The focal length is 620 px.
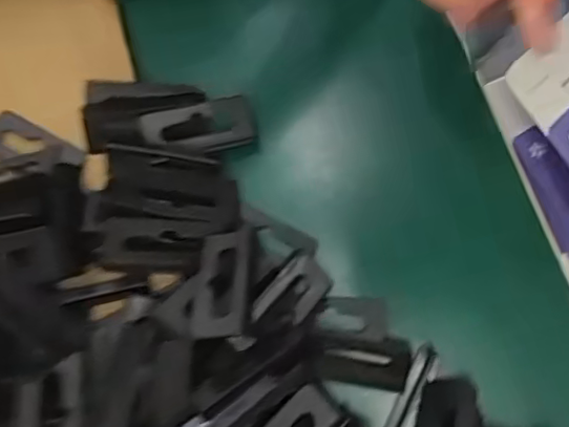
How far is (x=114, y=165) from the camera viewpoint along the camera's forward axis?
285 mm

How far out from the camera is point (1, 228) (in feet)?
0.885

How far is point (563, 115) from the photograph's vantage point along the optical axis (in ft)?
0.947

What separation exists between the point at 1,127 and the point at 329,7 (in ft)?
0.540

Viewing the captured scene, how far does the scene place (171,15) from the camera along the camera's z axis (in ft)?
1.015

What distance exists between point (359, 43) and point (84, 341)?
7.77 inches

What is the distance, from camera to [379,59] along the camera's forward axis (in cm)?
34.0

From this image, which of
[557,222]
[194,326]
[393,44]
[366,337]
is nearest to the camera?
[194,326]

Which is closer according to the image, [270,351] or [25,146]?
[270,351]

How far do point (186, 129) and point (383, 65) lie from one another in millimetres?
124

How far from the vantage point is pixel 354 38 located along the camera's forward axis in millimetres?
330

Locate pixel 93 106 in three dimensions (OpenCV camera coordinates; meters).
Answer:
(-0.081, -0.047, 0.279)

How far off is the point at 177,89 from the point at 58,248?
84 millimetres

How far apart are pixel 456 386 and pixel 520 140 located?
0.181 meters

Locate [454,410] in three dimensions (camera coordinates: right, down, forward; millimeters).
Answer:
(71, 81, 257)

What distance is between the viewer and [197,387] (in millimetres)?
253

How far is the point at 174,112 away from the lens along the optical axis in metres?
0.283

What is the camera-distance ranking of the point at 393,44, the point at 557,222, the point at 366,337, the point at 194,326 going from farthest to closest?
the point at 557,222, the point at 393,44, the point at 366,337, the point at 194,326

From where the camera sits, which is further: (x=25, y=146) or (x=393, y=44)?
(x=393, y=44)

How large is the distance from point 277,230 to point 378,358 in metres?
0.073

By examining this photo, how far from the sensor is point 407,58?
341 millimetres

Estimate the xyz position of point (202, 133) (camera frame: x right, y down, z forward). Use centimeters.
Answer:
(-3.7, -3.7, 28.7)
